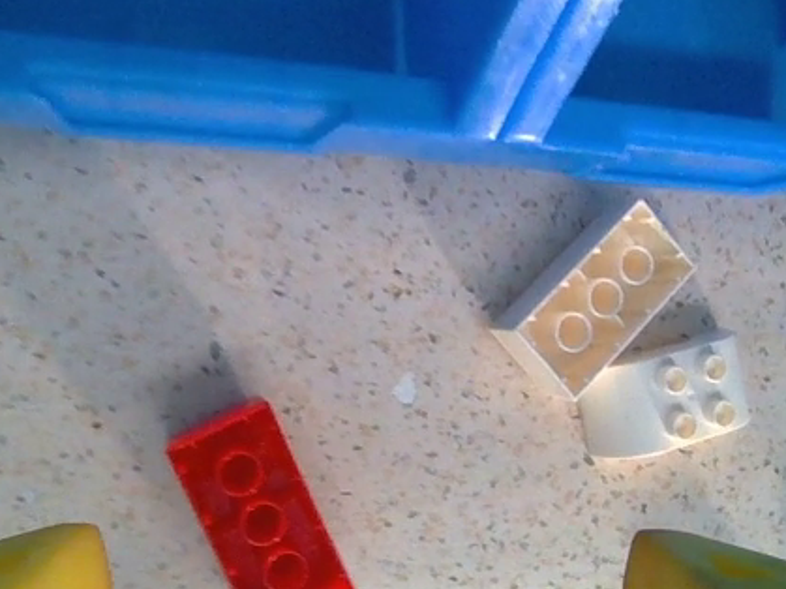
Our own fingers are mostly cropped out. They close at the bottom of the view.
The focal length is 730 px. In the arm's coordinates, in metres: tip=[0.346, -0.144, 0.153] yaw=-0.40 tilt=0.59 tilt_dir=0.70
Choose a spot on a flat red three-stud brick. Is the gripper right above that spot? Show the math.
Flat red three-stud brick: at (263, 518)
Spot straight below the gripper: (246, 438)
Error right in the picture ≈ 0.006 m
Error up in the picture ≈ -0.024 m
Picture right, in the arm's axes = (cos(yaw), sin(yaw)) = (cos(-0.40), sin(-0.40)) = (0.921, -0.389)
Picture up, in the arm's axes = (-sin(yaw), cos(yaw)) = (0.389, 0.921)
Move = error right * picture right + error up * picture up = 0.006 * (0.921, -0.389) + (-0.024) * (0.389, 0.921) = (-0.004, -0.024) m
Goal = tip + move = (0.346, -0.144) + (-0.004, -0.024) = (0.342, -0.168) m
Length of the move = sqrt((-0.004)^2 + (-0.024)^2) = 0.024 m
Lined up (within 0.02 m)? 0.024 >= 0.02, so no
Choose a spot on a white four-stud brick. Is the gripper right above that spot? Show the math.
White four-stud brick: at (665, 398)
Spot straight below the gripper: (246, 438)
Error right in the picture ≈ 0.140 m
Error up in the picture ≈ 0.007 m
Picture right, in the arm's axes = (cos(yaw), sin(yaw)) = (cos(-0.40), sin(-0.40)) = (0.921, -0.389)
Picture up, in the arm's axes = (-sin(yaw), cos(yaw)) = (0.389, 0.921)
Move = error right * picture right + error up * picture up = 0.140 * (0.921, -0.389) + 0.007 * (0.389, 0.921) = (0.132, -0.048) m
Goal = tip + move = (0.346, -0.144) + (0.132, -0.048) = (0.478, -0.192) m
Length of the move = sqrt(0.132^2 + (-0.048)^2) = 0.140 m
Lined up (within 0.02 m)? 0.140 >= 0.02, so no
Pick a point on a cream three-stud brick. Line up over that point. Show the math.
Cream three-stud brick: at (599, 302)
Spot straight below the gripper: (246, 438)
Error right in the picture ≈ 0.114 m
Error up in the picture ≈ 0.039 m
Picture right, in the arm's axes = (cos(yaw), sin(yaw)) = (cos(-0.40), sin(-0.40)) = (0.921, -0.389)
Picture up, in the arm's axes = (-sin(yaw), cos(yaw)) = (0.389, 0.921)
Move = error right * picture right + error up * picture up = 0.114 * (0.921, -0.389) + 0.039 * (0.389, 0.921) = (0.120, -0.008) m
Goal = tip + move = (0.346, -0.144) + (0.120, -0.008) = (0.466, -0.152) m
Length of the move = sqrt(0.120^2 + (-0.008)^2) = 0.120 m
Lined up before the move (within 0.02 m)? 0.120 >= 0.02, so no
